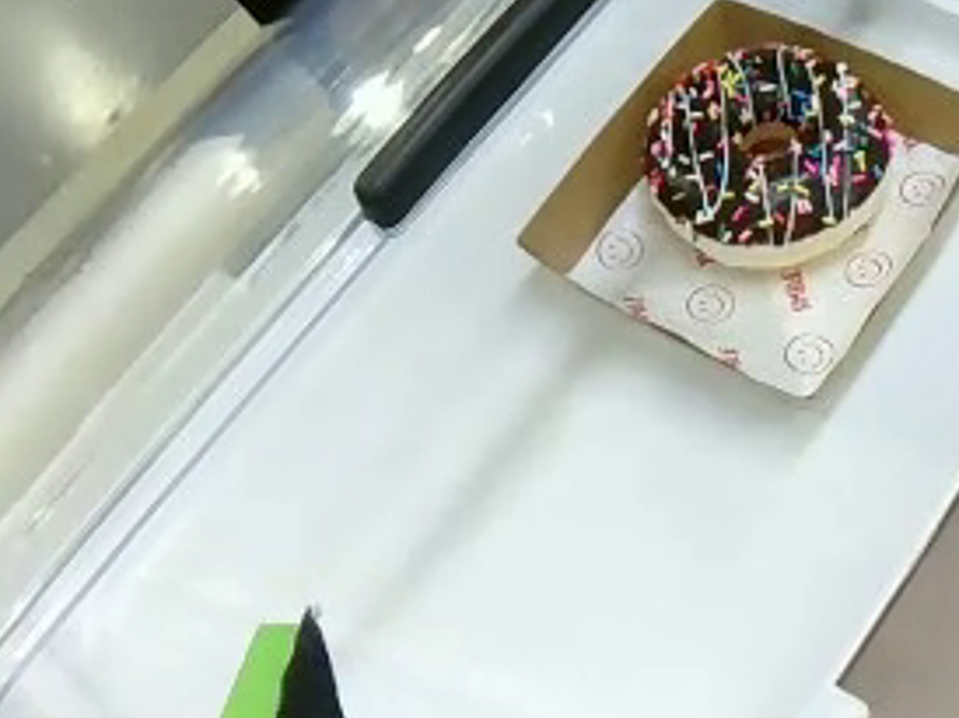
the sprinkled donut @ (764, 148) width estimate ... 4 inches
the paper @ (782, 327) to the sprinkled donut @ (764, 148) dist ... 3 inches
